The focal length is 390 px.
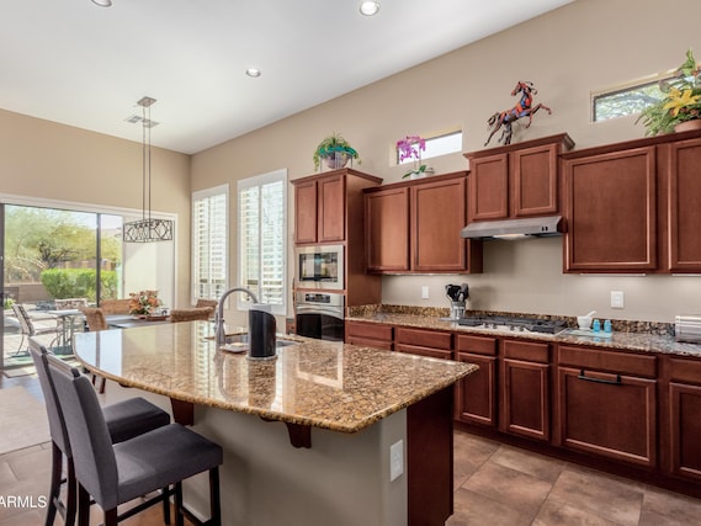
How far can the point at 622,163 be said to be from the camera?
107 inches

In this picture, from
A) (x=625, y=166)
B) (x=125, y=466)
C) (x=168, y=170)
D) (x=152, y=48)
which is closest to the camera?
(x=125, y=466)

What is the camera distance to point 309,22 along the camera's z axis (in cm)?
343

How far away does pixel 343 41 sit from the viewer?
146 inches

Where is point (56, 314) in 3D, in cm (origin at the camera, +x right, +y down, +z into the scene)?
(-415, 73, 555)

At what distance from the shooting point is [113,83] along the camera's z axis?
450 cm

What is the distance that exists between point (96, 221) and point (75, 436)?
18.8ft

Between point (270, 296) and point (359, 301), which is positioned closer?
point (359, 301)

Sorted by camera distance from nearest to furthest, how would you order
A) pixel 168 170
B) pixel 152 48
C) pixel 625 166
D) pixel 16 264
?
pixel 625 166 → pixel 152 48 → pixel 16 264 → pixel 168 170

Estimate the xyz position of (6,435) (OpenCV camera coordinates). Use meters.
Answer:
(-2.85, 1.43, 3.27)

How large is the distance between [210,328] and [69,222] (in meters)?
4.51

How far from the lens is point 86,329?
479 cm

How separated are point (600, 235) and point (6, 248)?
6957 millimetres

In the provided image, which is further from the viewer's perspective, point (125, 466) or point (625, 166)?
point (625, 166)

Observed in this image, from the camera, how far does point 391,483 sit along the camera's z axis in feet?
4.70

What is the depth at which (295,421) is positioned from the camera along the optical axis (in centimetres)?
119

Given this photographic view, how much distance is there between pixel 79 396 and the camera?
133 cm

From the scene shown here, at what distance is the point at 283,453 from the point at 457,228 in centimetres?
258

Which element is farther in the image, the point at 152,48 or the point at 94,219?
the point at 94,219

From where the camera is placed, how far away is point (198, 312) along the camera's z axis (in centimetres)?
460

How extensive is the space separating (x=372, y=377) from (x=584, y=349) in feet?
5.87

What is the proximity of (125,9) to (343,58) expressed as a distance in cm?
194

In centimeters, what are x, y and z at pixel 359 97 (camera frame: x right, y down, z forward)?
(10, -199, 474)
